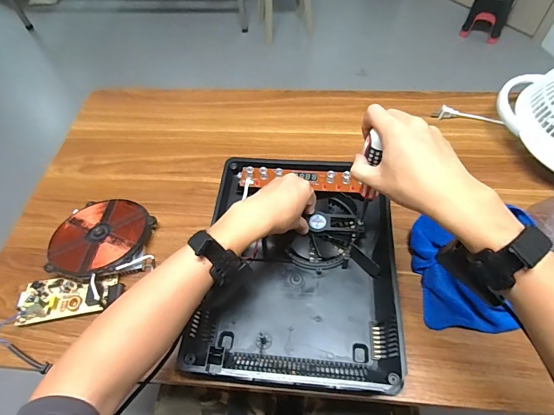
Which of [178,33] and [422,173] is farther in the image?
[178,33]

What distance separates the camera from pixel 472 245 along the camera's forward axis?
0.308 meters

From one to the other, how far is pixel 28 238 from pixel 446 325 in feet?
2.218

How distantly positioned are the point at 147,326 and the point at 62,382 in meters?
0.078

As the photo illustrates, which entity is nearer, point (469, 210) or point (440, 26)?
point (469, 210)

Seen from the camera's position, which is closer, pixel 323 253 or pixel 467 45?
pixel 323 253

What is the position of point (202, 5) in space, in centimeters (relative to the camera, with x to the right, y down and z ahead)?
(-48.1, -130.0, 228.9)

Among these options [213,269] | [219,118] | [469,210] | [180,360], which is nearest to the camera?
[469,210]

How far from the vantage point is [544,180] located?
0.611 m

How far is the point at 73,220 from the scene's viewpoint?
0.607 meters

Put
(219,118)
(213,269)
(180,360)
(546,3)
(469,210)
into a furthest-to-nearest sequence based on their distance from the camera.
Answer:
(546,3) → (219,118) → (180,360) → (213,269) → (469,210)

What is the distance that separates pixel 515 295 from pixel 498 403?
0.777 ft

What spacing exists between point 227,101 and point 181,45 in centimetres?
179.4

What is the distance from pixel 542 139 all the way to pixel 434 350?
40.6cm

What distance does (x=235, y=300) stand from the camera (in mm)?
519

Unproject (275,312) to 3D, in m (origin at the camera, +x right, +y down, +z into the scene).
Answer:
(-0.003, 0.148, 0.501)

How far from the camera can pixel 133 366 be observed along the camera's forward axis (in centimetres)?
32.9

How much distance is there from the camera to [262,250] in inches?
21.21

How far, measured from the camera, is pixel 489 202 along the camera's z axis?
0.314 m

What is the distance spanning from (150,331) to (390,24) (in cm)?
261.1

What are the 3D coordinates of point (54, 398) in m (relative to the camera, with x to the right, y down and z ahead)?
(-0.185, 0.159, 0.296)

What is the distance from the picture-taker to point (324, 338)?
47.5 centimetres

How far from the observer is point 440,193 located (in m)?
0.326
